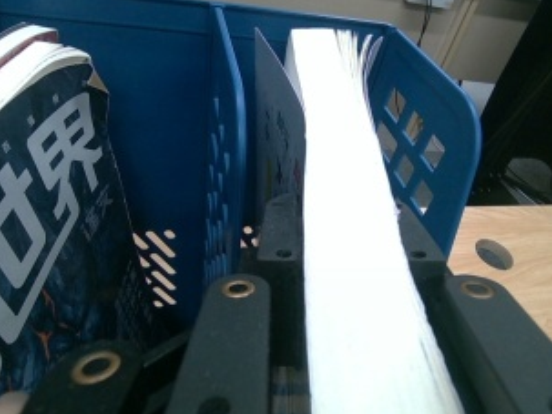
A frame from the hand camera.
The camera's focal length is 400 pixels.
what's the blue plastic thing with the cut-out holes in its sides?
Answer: a file or magazine holder
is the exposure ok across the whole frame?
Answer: No, the white page edges in the middle are blown out.
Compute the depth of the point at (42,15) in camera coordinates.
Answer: 151mm
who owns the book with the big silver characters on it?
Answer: can't tell from a photo
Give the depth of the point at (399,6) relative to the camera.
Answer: 1358mm
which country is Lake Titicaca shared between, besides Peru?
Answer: Lake Titicaca is shared between Peru and Bolivia.
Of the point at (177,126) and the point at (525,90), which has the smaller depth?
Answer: The point at (177,126)
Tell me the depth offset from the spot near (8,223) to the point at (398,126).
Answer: 68mm
